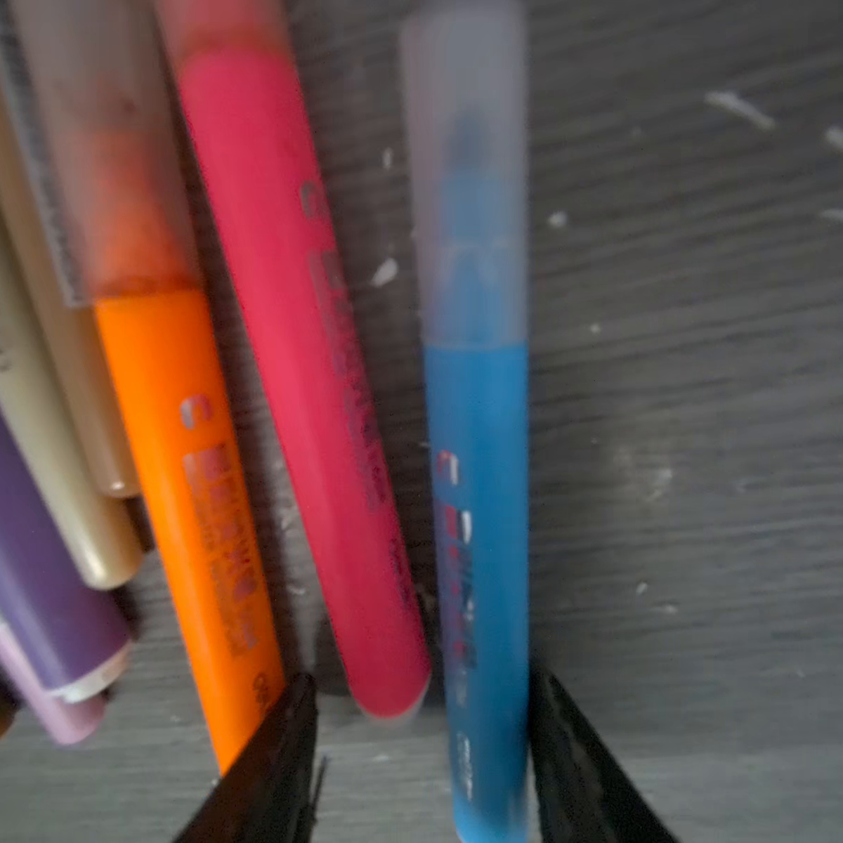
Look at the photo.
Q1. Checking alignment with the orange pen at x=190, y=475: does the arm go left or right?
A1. left

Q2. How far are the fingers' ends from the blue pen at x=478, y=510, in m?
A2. 0.049 meters

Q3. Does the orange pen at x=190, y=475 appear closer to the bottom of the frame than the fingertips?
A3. no

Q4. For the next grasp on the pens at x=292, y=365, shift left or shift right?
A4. left

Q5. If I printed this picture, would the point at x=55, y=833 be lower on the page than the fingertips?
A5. yes

